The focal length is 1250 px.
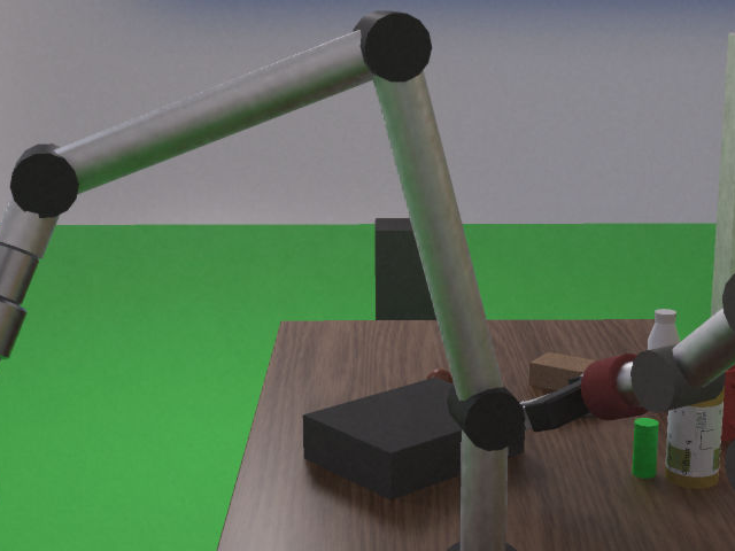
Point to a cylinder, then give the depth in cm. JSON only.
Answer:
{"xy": [644, 448], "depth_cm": 151.2}

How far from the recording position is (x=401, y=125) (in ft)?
3.653

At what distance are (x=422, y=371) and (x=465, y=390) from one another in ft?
2.437

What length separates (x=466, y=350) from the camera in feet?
3.855

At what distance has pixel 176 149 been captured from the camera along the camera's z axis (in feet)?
3.729

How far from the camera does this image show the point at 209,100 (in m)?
1.121

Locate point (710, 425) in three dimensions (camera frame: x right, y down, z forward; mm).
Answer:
(408, 178, 1472)

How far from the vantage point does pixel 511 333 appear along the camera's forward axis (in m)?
2.129

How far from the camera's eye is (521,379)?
1.892 metres

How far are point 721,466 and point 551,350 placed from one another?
512 millimetres

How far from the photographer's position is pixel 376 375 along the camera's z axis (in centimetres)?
191.3

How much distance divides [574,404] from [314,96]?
47.9 centimetres

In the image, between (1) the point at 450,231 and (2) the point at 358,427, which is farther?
(2) the point at 358,427

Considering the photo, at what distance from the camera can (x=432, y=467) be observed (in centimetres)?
150.2

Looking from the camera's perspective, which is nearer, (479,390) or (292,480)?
(479,390)

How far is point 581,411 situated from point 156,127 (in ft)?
1.853

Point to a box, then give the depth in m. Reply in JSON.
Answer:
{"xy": [391, 439], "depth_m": 1.495}

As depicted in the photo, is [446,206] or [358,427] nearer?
[446,206]

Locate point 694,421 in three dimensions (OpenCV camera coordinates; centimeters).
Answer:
(38.8, 17.4, 147.1)
